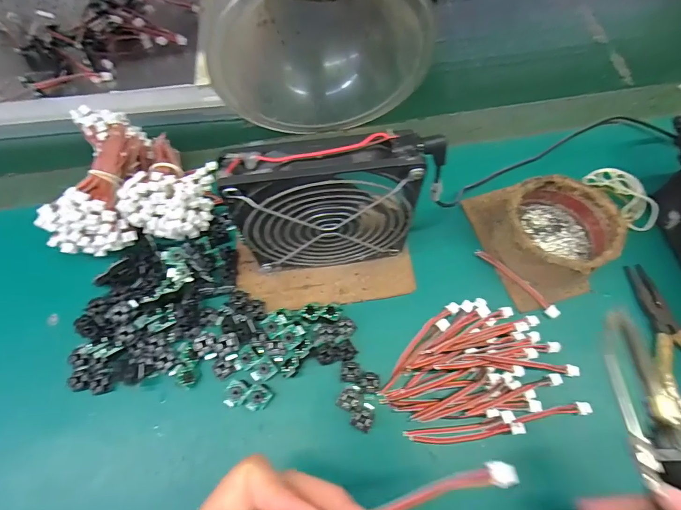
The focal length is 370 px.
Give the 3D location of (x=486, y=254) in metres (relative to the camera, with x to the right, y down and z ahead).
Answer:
(0.121, -0.001, 0.308)

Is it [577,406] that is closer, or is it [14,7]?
[577,406]

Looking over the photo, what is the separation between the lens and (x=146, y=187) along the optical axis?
288mm

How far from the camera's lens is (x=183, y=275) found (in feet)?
0.992

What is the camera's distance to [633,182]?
335 mm

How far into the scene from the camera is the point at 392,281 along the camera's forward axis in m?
0.305

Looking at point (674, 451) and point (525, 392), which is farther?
point (525, 392)

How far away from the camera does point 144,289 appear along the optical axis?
0.290 m

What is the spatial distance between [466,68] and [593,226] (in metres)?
0.229

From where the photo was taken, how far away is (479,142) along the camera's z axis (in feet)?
1.252

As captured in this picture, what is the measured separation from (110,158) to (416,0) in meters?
0.261

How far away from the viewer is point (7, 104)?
15.68 inches

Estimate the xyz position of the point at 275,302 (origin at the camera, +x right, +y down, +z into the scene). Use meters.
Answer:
(-0.052, 0.038, 0.297)

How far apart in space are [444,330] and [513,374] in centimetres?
5.5

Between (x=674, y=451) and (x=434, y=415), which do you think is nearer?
(x=674, y=451)

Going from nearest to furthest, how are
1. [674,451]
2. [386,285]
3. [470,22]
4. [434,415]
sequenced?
[674,451], [434,415], [386,285], [470,22]

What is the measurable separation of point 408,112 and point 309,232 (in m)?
0.266

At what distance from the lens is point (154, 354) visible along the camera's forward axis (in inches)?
10.93

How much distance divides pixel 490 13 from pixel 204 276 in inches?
18.39

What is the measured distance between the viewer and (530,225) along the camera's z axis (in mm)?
321

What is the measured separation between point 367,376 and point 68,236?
0.839 ft

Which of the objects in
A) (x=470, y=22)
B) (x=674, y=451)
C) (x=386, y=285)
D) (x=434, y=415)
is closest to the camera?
(x=674, y=451)

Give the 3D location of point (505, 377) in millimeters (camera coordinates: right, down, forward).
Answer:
(118, 88, 265)
